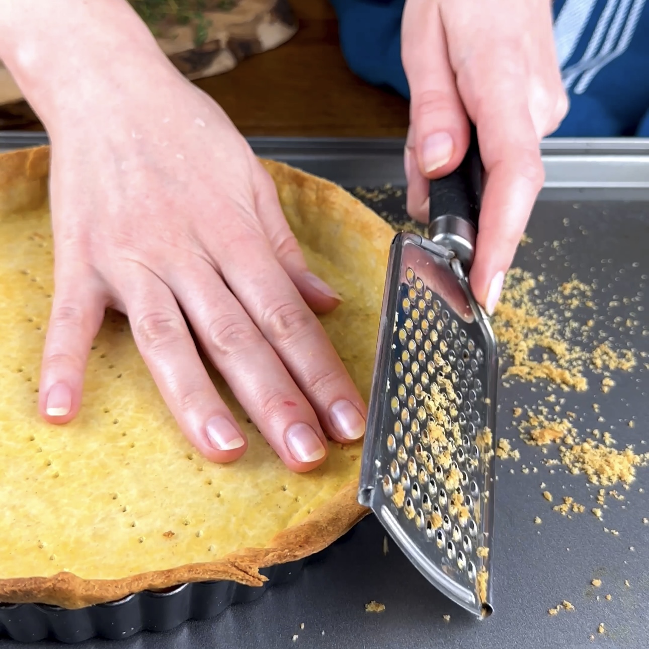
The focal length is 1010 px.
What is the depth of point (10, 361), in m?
0.43
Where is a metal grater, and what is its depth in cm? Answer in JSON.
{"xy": [436, 402], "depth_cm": 39.0}
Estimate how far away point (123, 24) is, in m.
0.48
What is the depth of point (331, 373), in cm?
42.0
